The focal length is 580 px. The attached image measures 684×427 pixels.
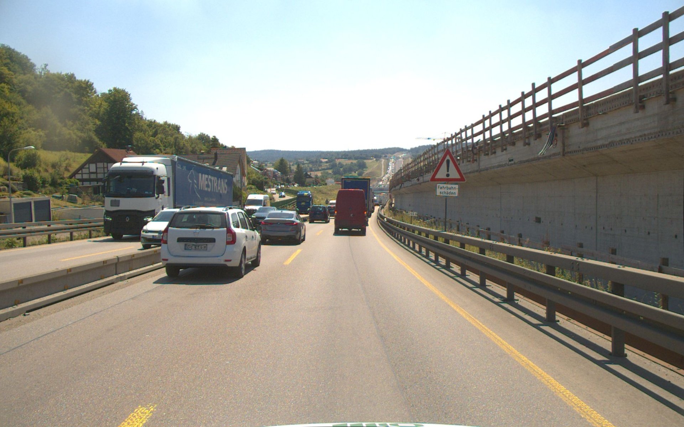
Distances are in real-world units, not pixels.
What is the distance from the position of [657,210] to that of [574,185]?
4.80 m

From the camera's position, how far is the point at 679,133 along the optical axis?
36.4ft

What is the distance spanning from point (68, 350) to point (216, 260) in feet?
17.1

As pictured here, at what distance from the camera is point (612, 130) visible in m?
13.8

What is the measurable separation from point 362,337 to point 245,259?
6753mm

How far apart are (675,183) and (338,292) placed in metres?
8.12

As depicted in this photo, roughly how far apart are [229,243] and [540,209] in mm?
14067

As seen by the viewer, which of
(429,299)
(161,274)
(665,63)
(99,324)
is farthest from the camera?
(161,274)

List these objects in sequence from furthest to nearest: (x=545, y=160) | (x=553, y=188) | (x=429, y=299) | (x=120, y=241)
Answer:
(x=120, y=241), (x=553, y=188), (x=545, y=160), (x=429, y=299)

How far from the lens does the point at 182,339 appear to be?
6.78 m

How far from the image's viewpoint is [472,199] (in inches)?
1296

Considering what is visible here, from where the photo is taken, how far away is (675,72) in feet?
36.7

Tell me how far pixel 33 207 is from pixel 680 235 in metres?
55.1

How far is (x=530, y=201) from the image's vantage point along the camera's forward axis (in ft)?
74.7

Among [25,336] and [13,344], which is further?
[25,336]

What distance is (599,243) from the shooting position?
16.8 metres

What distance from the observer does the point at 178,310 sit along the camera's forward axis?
879 centimetres

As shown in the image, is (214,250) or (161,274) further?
(161,274)

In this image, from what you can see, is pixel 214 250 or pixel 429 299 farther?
pixel 214 250

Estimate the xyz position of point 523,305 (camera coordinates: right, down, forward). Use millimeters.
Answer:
(2994, 1543, 9797)

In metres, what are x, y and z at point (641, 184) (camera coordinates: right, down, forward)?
(7.37, -0.61, 14.40)

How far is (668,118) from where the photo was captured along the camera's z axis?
11.4m

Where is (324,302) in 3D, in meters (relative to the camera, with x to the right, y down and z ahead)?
(-0.40, 1.48, 9.67)
